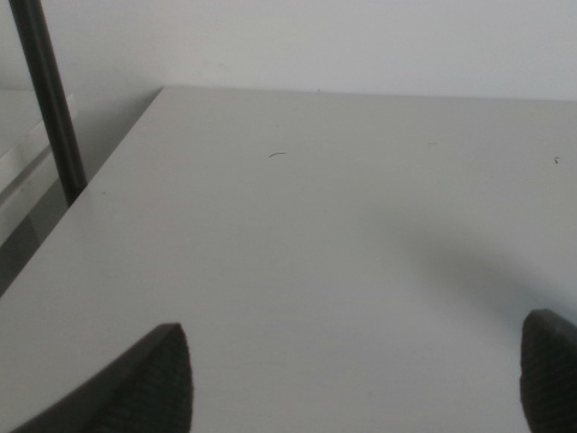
**Question:** fingers to the dark rod how far
A rough figure will do.
**Answer:** The fingertips are 38 centimeters from the dark rod.

